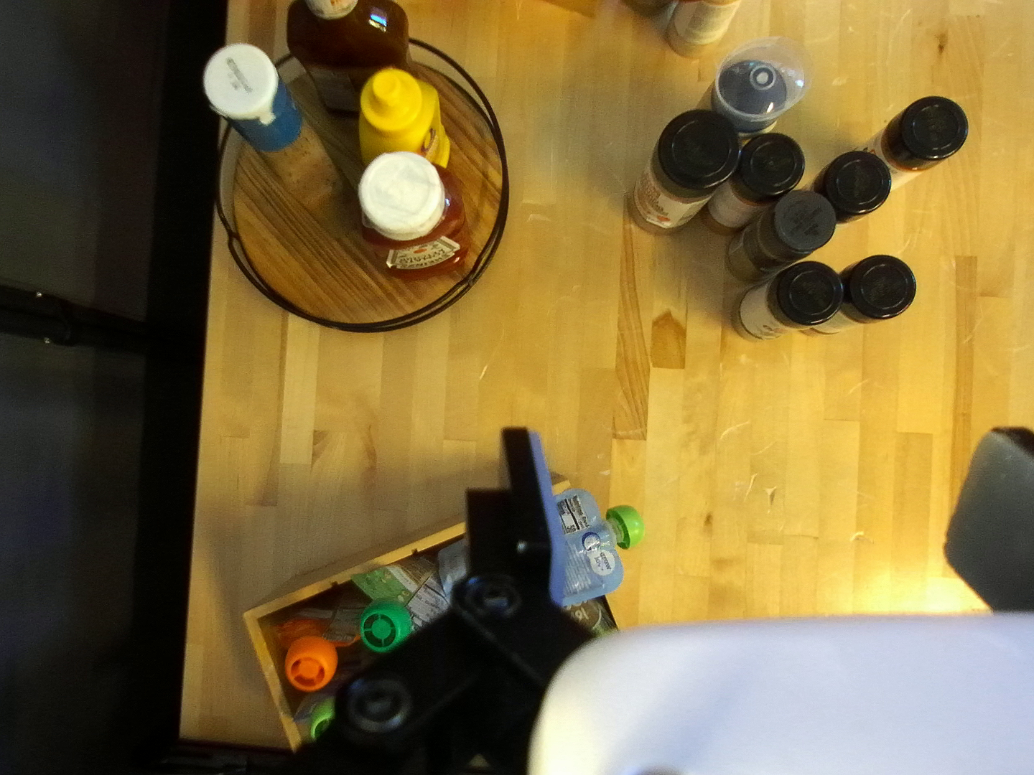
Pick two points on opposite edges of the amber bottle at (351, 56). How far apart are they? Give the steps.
Actual span ≈ 8.0 cm
Edge pixels: (294, 56), (408, 56)
Span in pixels = 408 − 294 = 114 px
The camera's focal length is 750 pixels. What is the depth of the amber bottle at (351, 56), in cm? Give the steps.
Depth = focal length × actual span ÷ span in pixels = 750 × 8.0 ÷ 114 = 52.6 cm
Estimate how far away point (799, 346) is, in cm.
61.9
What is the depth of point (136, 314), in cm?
85.9
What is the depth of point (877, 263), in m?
0.510
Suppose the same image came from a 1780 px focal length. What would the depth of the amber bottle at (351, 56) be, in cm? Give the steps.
Depth = focal length × actual span ÷ span in pixels = 1780 × 8.0 ÷ 114 = 124.9 cm
